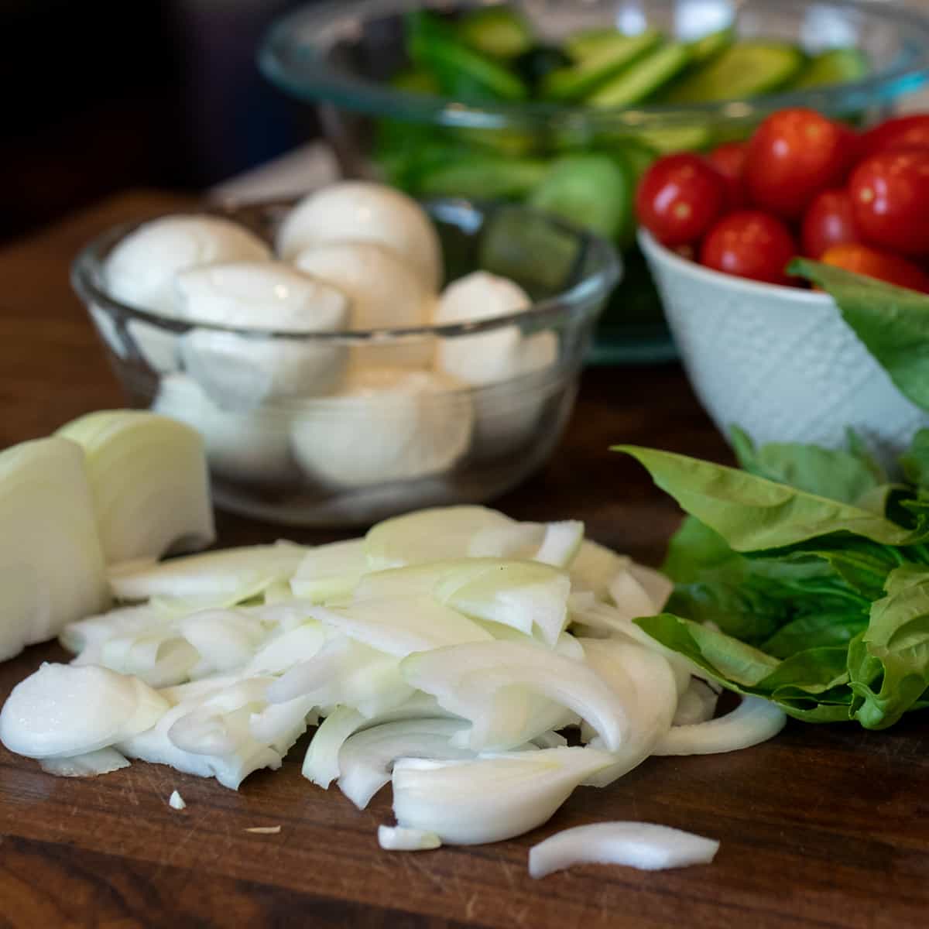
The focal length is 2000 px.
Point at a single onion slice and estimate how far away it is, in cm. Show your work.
Pixel: (519, 670)
Edges: (400, 664), (625, 707)
Size in the image = √((625 - 400)² + (707 - 664)²) = 229 px
True size ≈ 5.0 cm
Distance from the camera = focal length × true size / size in the image = 2000 × 5.0 / 229 = 43.7 cm
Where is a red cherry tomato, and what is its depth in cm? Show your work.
Pixel: (796, 159)
Edges: (752, 199), (838, 124)
Size in the image = √((838 - 752)² + (199 - 124)²) = 114 px
True size ≈ 3.1 cm
Distance from the camera = focal length × true size / size in the image = 2000 × 3.1 / 114 = 54.4 cm
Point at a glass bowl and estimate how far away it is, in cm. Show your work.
Pixel: (368, 426)
Edges: (131, 403), (588, 347)
Size in the image = √((588 - 131)² + (403 - 347)²) = 460 px
True size ≈ 12.5 cm
Distance from the camera = focal length × true size / size in the image = 2000 × 12.5 / 460 = 54.3 cm
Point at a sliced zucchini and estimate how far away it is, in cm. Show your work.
Pixel: (740, 73)
Edges: (667, 97), (802, 54)
Size in the image = √((802 - 667)² + (97 - 54)²) = 142 px
True size ≈ 4.8 cm
Distance from the camera = focal length × true size / size in the image = 2000 × 4.8 / 142 = 67.6 cm
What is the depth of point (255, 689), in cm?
45.6
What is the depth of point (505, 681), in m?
0.441
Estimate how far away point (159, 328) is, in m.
0.529
